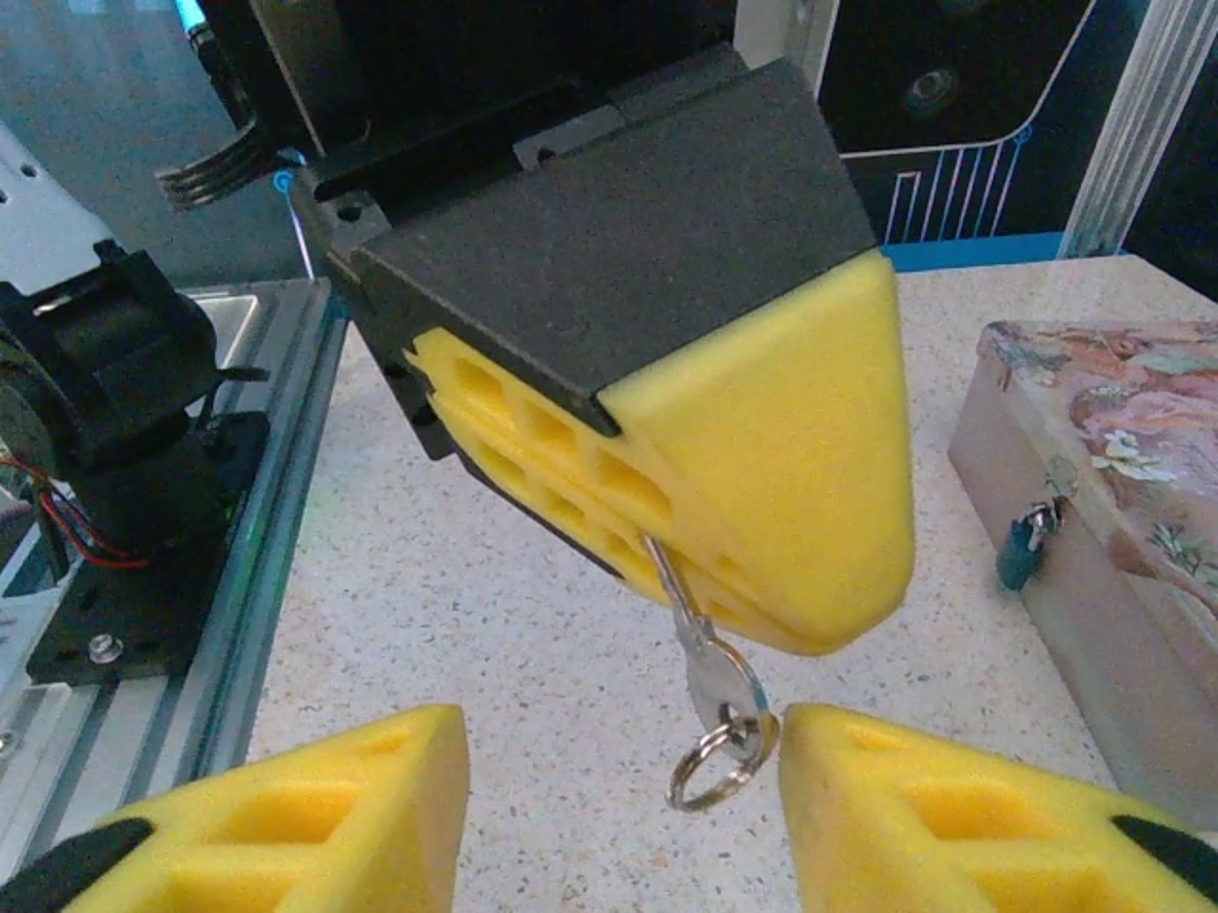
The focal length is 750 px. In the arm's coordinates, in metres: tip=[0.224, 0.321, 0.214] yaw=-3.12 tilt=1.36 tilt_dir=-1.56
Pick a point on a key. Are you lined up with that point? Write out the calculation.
Key: at (708, 670)
Going straight down, the gripper lands: below the image
Gap right in the image ≈ 0.011 m
Gap up in the image ≈ 0.004 m
Image right, in the arm's axes = (cos(yaw), sin(yaw)) = (cos(-3.12), sin(-3.12)) = (-1.000, -0.022)
Image up, in the arm's axes = (-sin(yaw), cos(yaw)) = (0.022, -1.000)
Move = gap right · image right + gap up · image up = 0.011 · (-1.000, -0.022) + 0.004 · (0.022, -1.000) = (-0.011, -0.004) m
New position = tip + move = (0.224, 0.321) + (-0.011, -0.004) = (0.213, 0.317) m
Distance to move = √((-0.011)² + (-0.004)²) = 0.012 m
Lined up (within 0.02 m)? 0.012 < 0.02, so yes
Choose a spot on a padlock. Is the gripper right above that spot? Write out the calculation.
Padlock: at (1026, 544)
Going straight down, the gripper lands: below the image
Gap right in the image ≈ 0.193 m
Gap up in the image ≈ 0.196 m
Image right, in the arm's axes = (cos(yaw), sin(yaw)) = (cos(-3.12), sin(-3.12)) = (-1.000, -0.022)
Image up, in the arm's axes = (-sin(yaw), cos(yaw)) = (0.022, -1.000)
Move = gap right · image right + gap up · image up = 0.193 · (-1.000, -0.022) + 0.196 · (0.022, -1.000) = (-0.189, -0.200) m
New position = tip + move = (0.224, 0.321) + (-0.189, -0.200) = (0.035, 0.121) m
Distance to move = √((-0.189)² + (-0.200)²) = 0.275 m
Lined up (within 0.02 m)? 0.275 ≥ 0.02, so no
